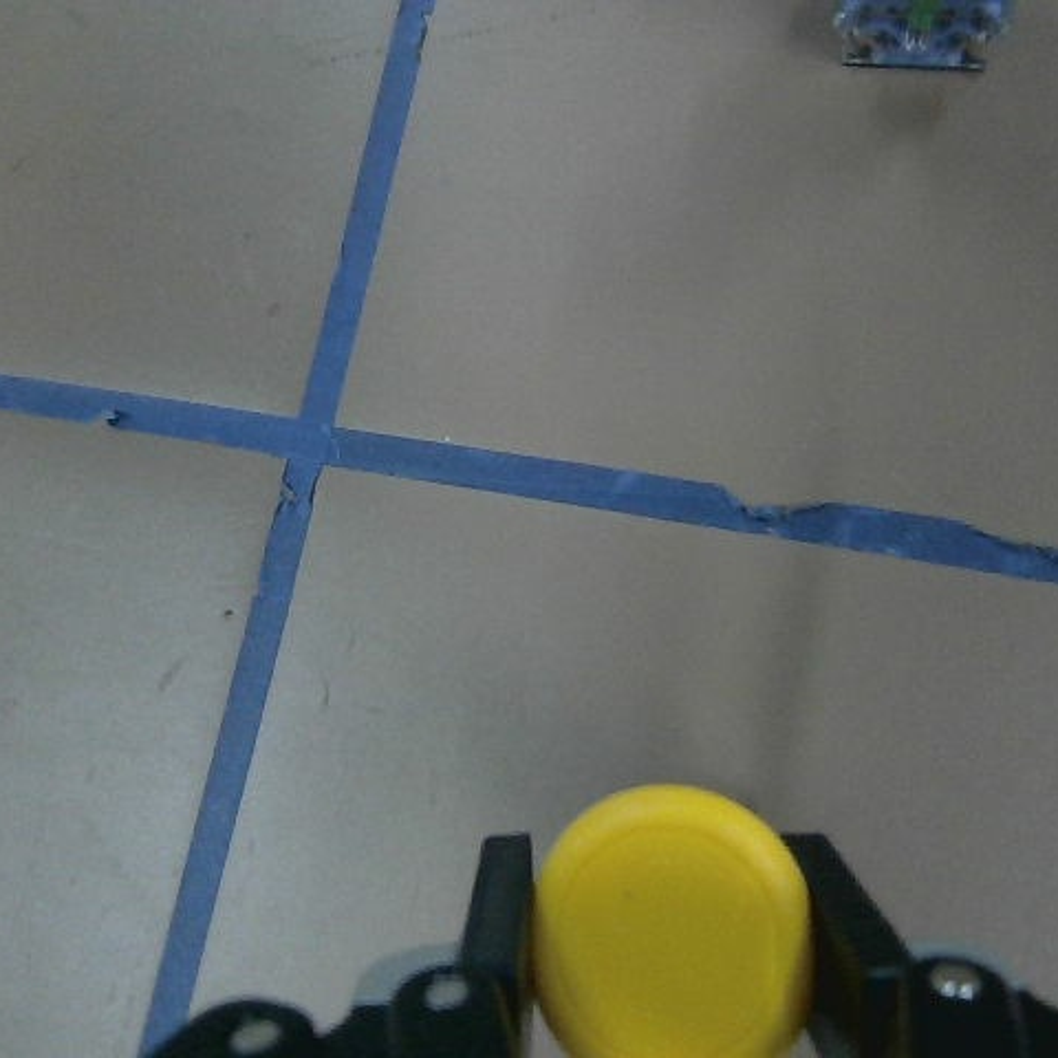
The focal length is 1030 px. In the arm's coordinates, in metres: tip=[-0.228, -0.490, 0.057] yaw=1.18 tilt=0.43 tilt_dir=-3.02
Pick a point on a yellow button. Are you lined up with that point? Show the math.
Yellow button: at (673, 924)
Spot straight below the gripper: (657, 898)
Gap right in the picture ≈ 0.004 m
Gap up in the picture ≈ -0.003 m
Picture right, in the arm's axes = (cos(yaw), sin(yaw)) = (cos(1.18), sin(1.18)) = (0.381, 0.925)
Picture up, in the arm's axes = (-sin(yaw), cos(yaw)) = (-0.925, 0.381)
Move = gap right × picture right + gap up × picture up = 0.004 × (0.381, 0.925) + (-0.003) × (-0.925, 0.381) = (0.004, 0.003) m
Target = tip + move = (-0.228, -0.490) + (0.004, 0.003) = (-0.224, -0.487) m
Distance to move = √(0.004² + 0.003²) = 0.005 m
Lined up (within 0.02 m)? 0.005 < 0.02, so yes
